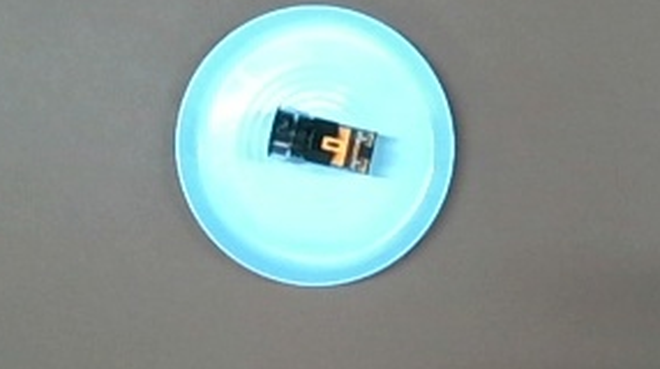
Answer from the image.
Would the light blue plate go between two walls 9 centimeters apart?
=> No.
